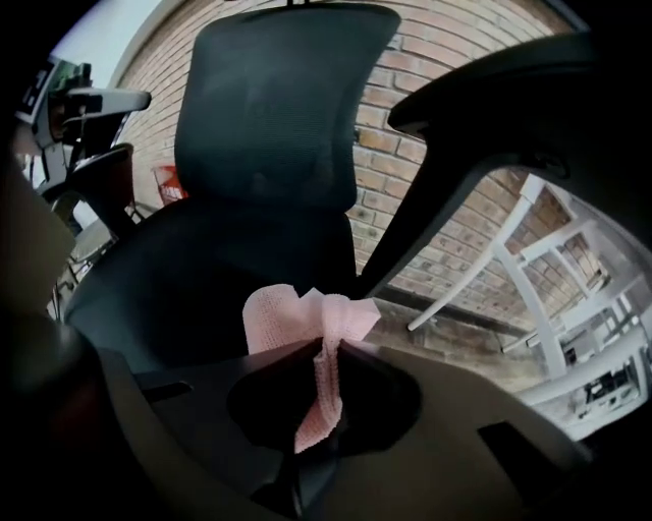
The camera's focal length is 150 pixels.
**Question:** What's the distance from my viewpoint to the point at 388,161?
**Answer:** 14.2 inches.

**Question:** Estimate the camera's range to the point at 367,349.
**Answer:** 3.3 inches.

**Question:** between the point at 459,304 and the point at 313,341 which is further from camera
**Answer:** The point at 459,304.

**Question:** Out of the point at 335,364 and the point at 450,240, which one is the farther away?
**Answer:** The point at 450,240.

